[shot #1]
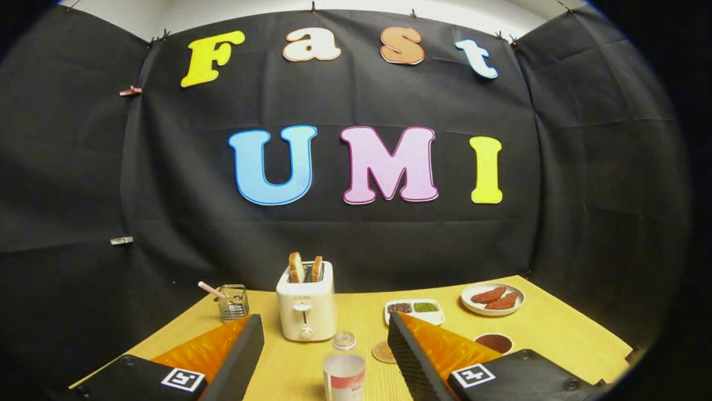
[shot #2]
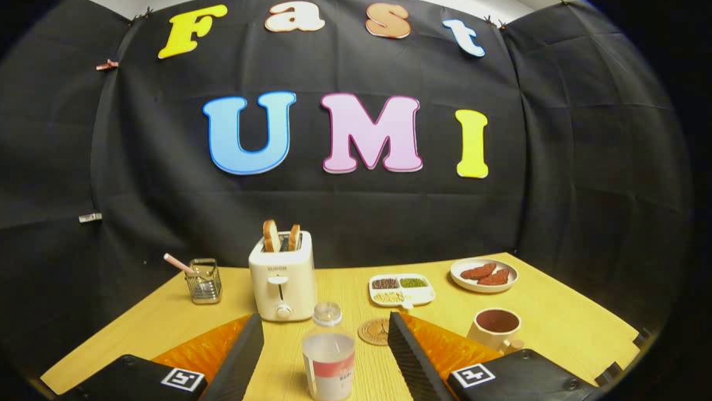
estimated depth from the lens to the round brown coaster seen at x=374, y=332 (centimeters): 41.5
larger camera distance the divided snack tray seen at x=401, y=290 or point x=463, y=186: point x=463, y=186
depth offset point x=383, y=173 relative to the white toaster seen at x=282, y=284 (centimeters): 44.1
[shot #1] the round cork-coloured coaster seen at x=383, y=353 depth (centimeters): 44.0
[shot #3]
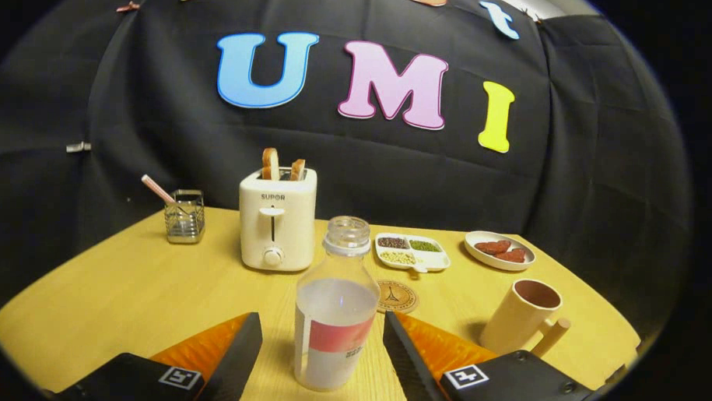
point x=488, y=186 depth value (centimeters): 89.4
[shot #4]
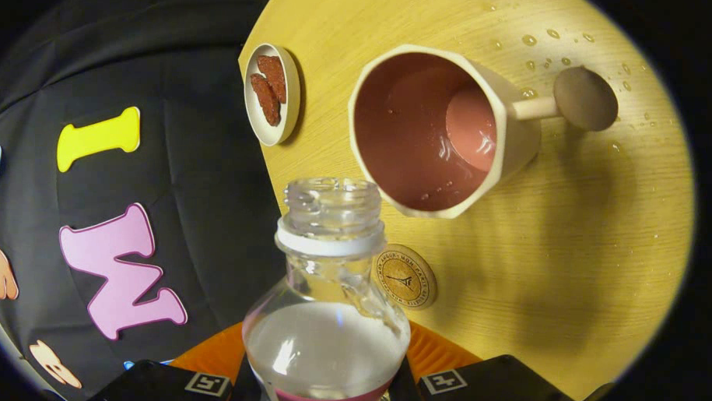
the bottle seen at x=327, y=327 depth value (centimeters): 7.6
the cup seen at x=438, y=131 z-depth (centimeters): 18.2
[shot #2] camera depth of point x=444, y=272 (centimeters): 72.5
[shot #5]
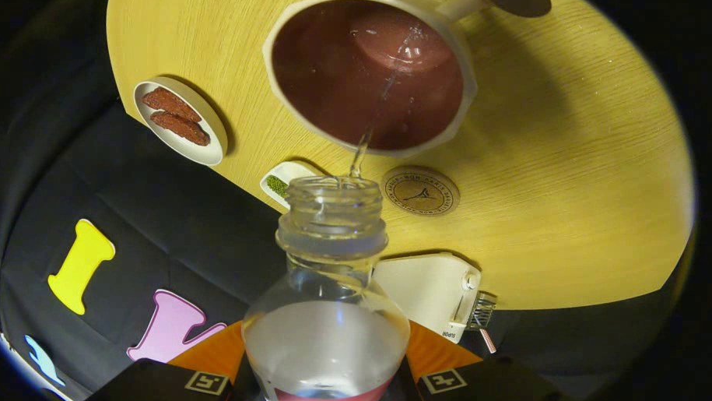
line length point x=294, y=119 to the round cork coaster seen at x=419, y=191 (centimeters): 18.2
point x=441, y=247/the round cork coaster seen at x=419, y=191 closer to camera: round cork coaster seen at x=419, y=191
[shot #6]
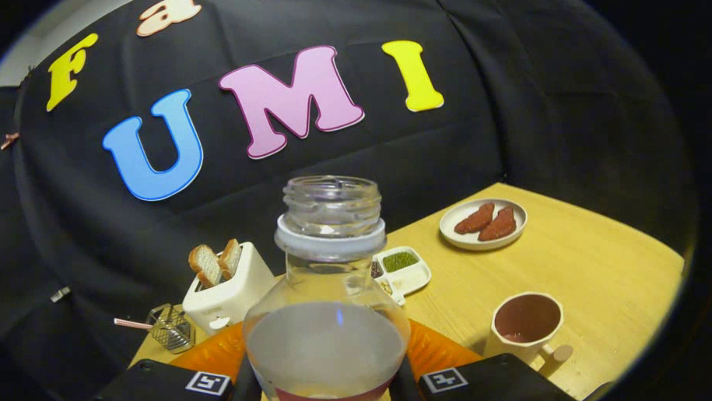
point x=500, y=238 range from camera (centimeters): 47.5
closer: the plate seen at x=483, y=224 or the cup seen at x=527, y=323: cup
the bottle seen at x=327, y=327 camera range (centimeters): 7.5
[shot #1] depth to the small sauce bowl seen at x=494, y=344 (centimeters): 34.4
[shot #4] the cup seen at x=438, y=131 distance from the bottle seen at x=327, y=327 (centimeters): 16.9
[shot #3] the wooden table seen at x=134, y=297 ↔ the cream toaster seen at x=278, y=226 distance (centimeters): 25.7
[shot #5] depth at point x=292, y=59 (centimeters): 10.6
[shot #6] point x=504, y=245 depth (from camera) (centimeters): 46.8
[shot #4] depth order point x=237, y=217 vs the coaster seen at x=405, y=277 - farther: point x=237, y=217
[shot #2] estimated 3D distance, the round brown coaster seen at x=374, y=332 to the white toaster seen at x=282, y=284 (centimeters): 20.1
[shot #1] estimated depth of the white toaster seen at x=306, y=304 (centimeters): 47.6
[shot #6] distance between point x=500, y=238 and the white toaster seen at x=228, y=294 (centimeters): 51.8
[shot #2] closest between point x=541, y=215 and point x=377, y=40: point x=377, y=40
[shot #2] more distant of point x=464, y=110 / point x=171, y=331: point x=464, y=110
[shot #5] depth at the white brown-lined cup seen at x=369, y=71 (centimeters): 15.7
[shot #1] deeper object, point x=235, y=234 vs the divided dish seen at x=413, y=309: point x=235, y=234
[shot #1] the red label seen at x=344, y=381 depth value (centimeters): 25.2
